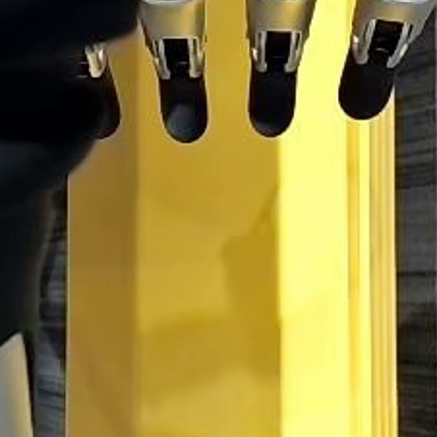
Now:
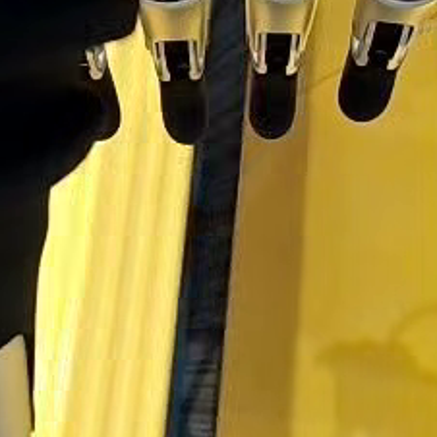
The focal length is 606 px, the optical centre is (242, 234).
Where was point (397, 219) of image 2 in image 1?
[221, 60]
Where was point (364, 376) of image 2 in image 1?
[197, 220]
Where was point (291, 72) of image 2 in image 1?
on the gripper
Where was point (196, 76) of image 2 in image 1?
on the gripper
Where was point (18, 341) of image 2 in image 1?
on the gripper
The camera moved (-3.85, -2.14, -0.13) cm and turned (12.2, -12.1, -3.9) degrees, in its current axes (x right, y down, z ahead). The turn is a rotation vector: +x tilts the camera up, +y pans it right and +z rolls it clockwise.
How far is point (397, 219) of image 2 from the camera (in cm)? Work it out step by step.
In image 1: (221, 60)
Lens distortion: small
Corrected for the turn = (221, 60) rotated by (-12.2, 12.1, 3.9) degrees = (356, 196)
Shift in x = 356 - 397 = -41 px
Pixels from centre = 356 - 242 = 114 px
Depth = (focal length * move right - pixels from centre * move ahead) / shift = (606 * (-3.85) - 114 * (-0.13)) / (-41) = (-2333.1 - (-14.82)) / (-41) = -2318.28 / (-41) = 56.5 cm
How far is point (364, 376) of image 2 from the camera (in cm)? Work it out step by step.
In image 1: (197, 220)
Lens distortion: small
Corrected for the turn = (197, 220) rotated by (-12.2, 12.1, 3.9) degrees = (323, 353)
Shift in x = 323 - 364 = -41 px
Pixels from centre = 323 - 242 = 81 px
Depth = (focal length * move right - pixels from centre * move ahead) / shift = (606 * (-3.85) - 81 * (-0.13)) / (-41) = (-2333.1 - (-10.53)) / (-41) = -2322.57 / (-41) = 56.6 cm
